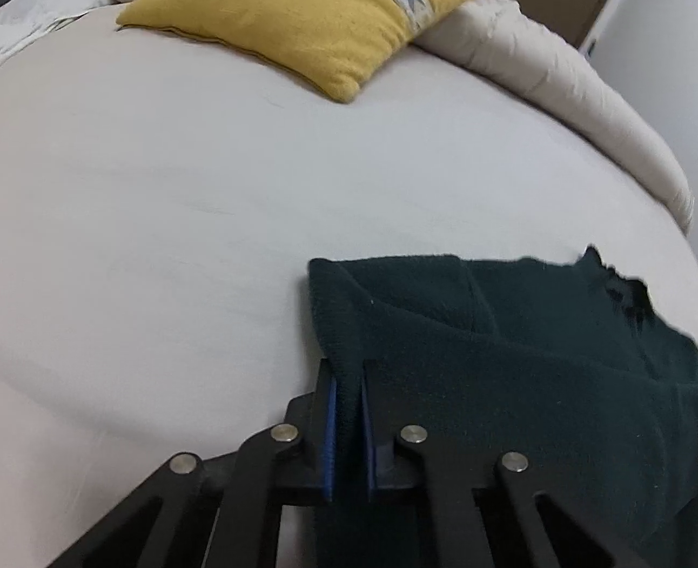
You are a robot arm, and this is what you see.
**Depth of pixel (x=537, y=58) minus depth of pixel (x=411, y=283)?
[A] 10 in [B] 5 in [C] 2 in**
[A] 10 in

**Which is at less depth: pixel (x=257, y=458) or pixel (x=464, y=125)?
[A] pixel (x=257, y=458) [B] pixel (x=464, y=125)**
[A] pixel (x=257, y=458)

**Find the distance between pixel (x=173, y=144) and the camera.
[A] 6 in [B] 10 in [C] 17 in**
[A] 6 in

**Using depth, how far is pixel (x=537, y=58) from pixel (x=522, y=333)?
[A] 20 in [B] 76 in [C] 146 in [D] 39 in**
[A] 20 in

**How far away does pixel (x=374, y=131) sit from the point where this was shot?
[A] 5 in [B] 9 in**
[B] 9 in

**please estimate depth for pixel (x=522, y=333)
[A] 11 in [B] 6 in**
[B] 6 in

